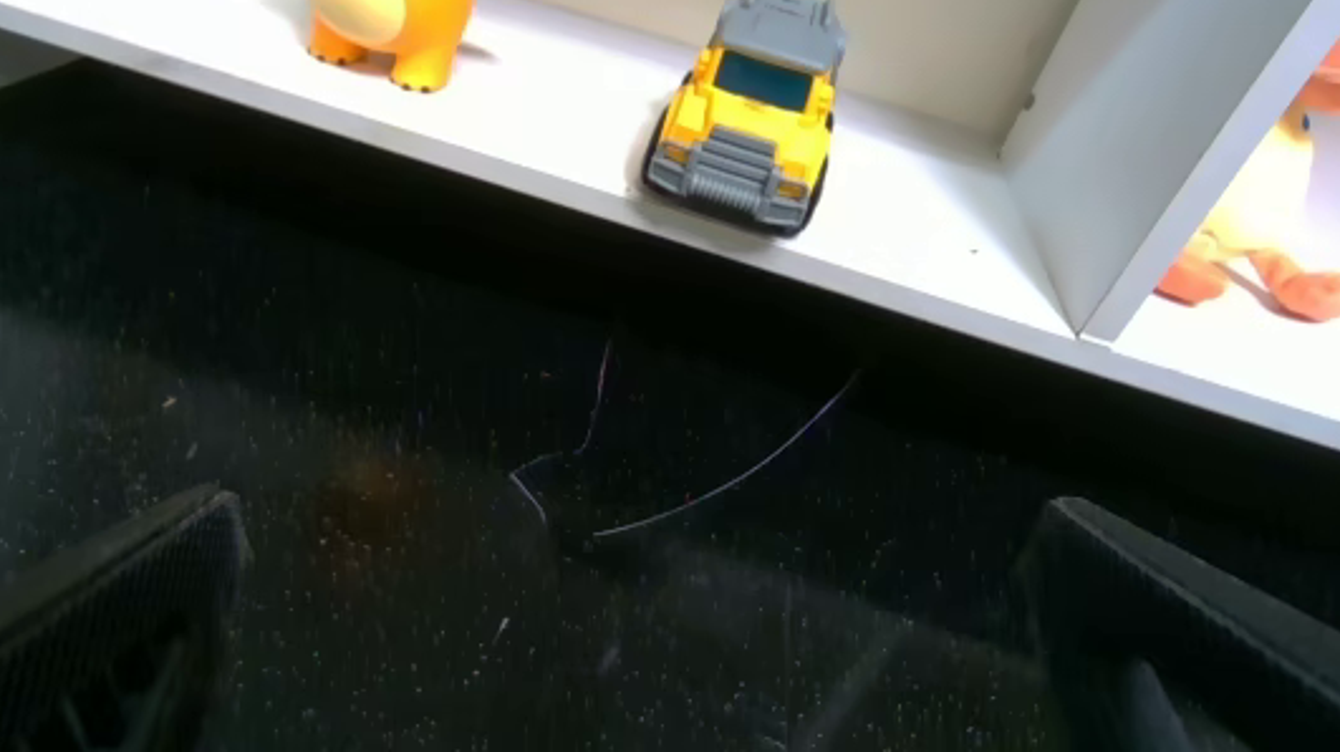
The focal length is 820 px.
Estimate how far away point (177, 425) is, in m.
0.292
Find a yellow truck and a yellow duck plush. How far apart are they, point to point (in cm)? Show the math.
Yellow truck: at (735, 160), depth: about 26.6 cm
Yellow duck plush: at (1250, 220), depth: about 32.2 cm
Gap in the image plane: about 21.6 cm
Depth gap = 32.2 - 26.6 = 5.6 cm
Total distance = sqrt(gap in the image plane^2 + depth gap^2) = sqrt(21.6^2 + 5.6^2) = 22.3 cm
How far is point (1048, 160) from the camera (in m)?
0.364
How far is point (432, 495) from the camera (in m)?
0.290
